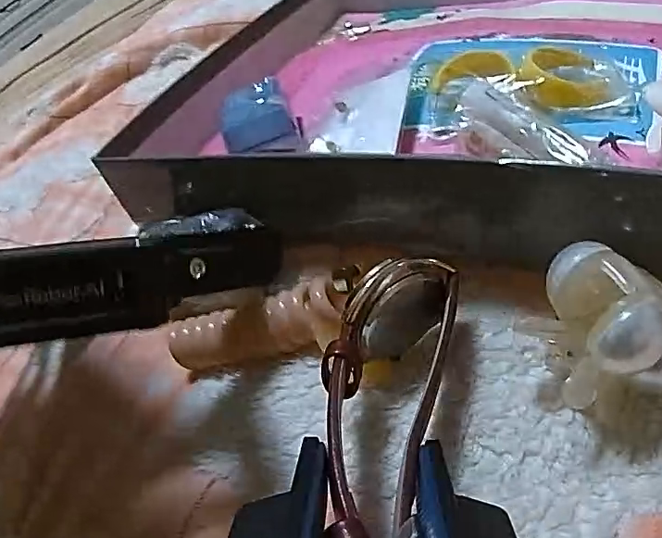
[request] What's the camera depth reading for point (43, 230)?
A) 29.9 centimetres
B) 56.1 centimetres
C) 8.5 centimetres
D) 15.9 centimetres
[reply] A
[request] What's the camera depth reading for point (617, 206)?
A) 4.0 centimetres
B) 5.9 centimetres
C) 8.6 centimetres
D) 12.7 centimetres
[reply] D
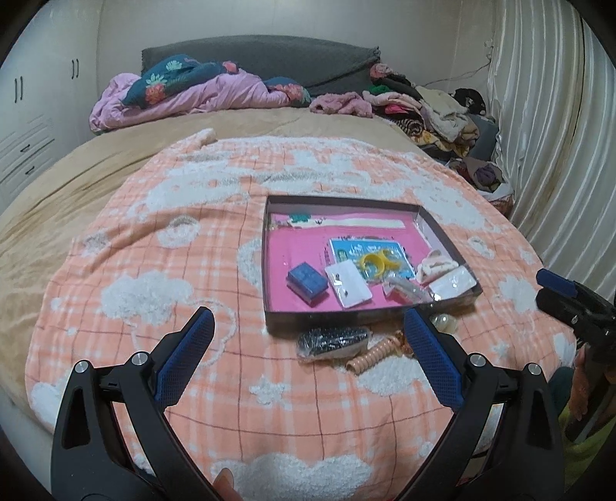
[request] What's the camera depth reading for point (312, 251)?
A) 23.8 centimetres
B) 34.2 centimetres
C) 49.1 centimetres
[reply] B
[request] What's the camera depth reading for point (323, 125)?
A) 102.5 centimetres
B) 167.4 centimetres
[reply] A
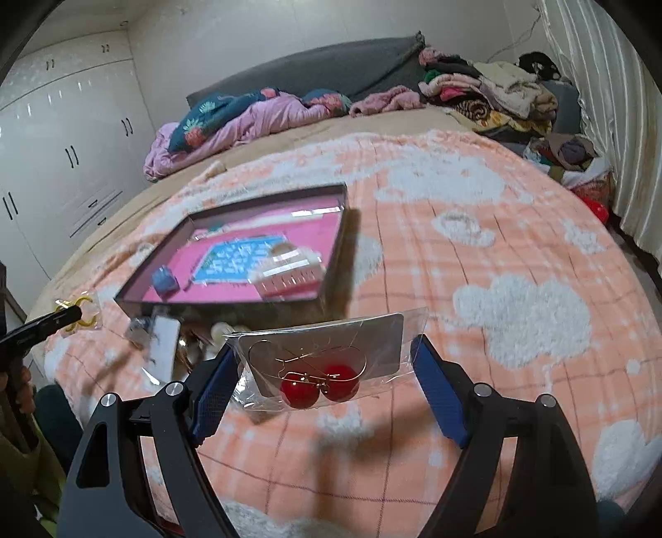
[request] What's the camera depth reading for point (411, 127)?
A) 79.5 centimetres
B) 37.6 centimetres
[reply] A
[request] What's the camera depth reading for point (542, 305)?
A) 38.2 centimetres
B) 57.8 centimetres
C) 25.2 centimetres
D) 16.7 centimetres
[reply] D
